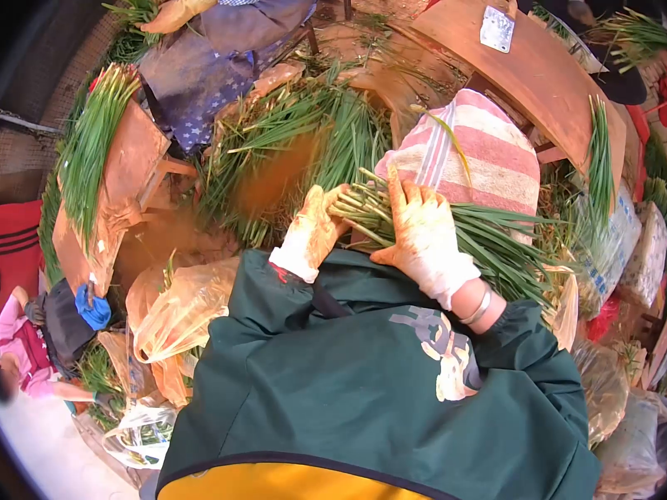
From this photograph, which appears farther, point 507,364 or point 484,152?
point 484,152

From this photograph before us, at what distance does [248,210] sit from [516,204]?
0.703 m

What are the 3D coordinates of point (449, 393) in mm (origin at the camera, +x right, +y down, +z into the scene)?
(105, 133, 191)

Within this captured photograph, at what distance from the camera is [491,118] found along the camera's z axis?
1.025 feet

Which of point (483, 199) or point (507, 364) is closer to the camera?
point (507, 364)

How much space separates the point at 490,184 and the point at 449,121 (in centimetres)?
11.6

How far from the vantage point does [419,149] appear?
344mm

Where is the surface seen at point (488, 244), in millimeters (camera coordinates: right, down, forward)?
(227, -8, 327)

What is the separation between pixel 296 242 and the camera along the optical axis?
312mm

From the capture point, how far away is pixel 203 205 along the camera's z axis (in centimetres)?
82.3

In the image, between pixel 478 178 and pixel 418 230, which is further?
pixel 478 178

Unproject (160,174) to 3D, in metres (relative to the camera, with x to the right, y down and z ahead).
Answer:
(-0.531, -0.226, 0.623)

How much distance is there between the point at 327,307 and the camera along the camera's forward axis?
0.351 meters

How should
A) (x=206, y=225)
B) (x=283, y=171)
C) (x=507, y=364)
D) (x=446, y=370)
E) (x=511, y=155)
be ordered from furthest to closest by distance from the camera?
(x=206, y=225), (x=283, y=171), (x=511, y=155), (x=507, y=364), (x=446, y=370)

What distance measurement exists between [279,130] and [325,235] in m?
0.468

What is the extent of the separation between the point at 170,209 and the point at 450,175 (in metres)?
0.956

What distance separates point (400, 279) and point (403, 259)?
1.82 inches

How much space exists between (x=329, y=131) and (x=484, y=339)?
24.81 inches

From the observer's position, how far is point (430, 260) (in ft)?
0.908

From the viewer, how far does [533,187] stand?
311mm

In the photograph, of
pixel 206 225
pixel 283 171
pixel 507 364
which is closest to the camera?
pixel 507 364

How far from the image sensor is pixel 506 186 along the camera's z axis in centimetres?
31.9

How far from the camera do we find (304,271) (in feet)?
1.052
